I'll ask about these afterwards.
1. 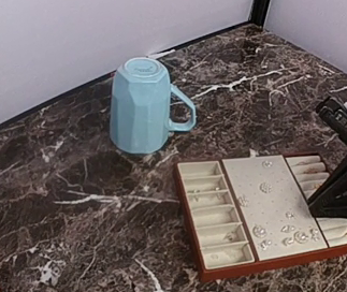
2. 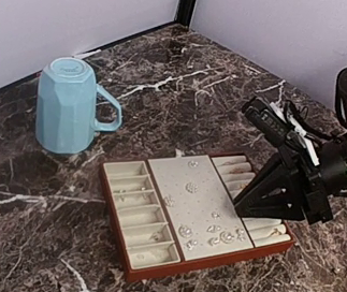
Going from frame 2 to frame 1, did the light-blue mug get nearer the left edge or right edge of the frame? right edge
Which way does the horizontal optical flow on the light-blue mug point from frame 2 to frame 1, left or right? right
